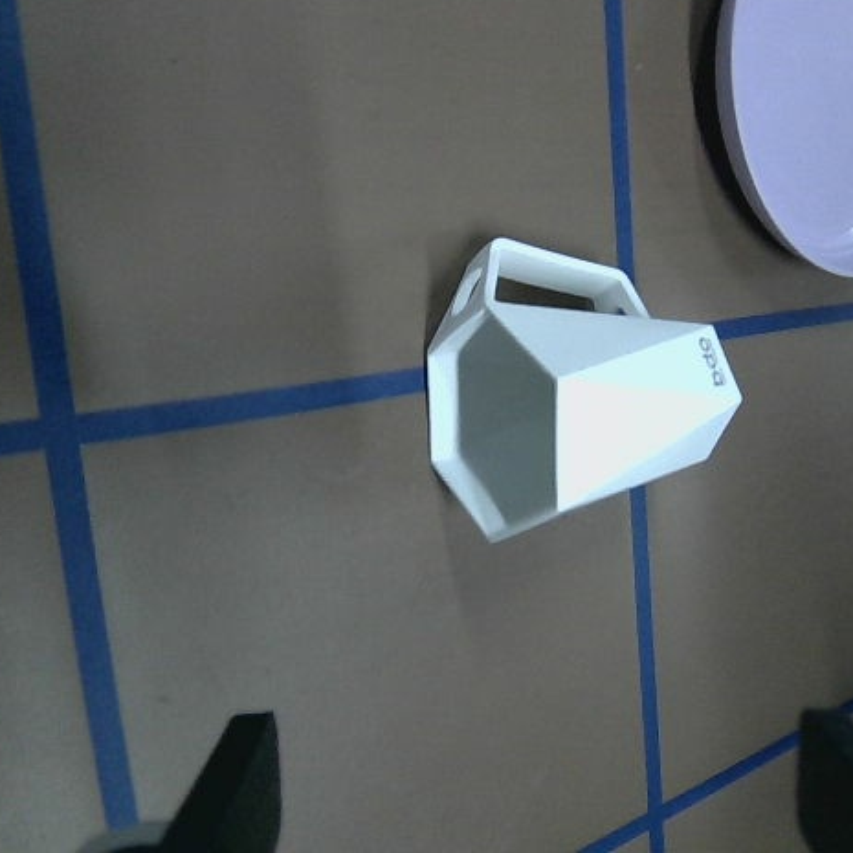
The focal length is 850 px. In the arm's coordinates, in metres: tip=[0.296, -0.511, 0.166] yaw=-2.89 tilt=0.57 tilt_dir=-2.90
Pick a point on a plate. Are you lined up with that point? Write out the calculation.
Plate: pixel (844, 68)
Spot straight below the gripper: (257, 536)
Offset right in the image ≈ 0.322 m
Offset up in the image ≈ 0.208 m
Image right, in the arm's axes = (cos(yaw), sin(yaw)) = (cos(-2.89), sin(-2.89)) = (-0.969, -0.249)
Image up, in the arm's axes = (-sin(yaw), cos(yaw)) = (0.249, -0.969)
Move = offset right × image right + offset up × image up = 0.322 × (-0.969, -0.249) + 0.208 × (0.249, -0.969) = (-0.260, -0.282) m
Goal = tip + move = (0.296, -0.511) + (-0.260, -0.282) = (0.036, -0.793) m
Distance to move = √((-0.260)² + (-0.282)²) = 0.384 m
Lined up (within 0.02 m)? 0.384 ≥ 0.02, so no
